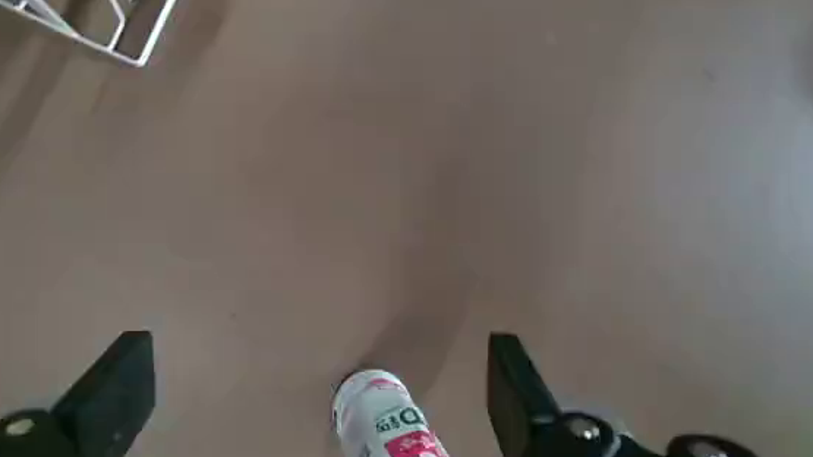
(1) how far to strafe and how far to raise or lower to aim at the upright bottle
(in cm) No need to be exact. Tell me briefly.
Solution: I'd say 3 cm right and 16 cm down.
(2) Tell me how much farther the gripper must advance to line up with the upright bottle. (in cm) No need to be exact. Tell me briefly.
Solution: I'd say 19 cm.
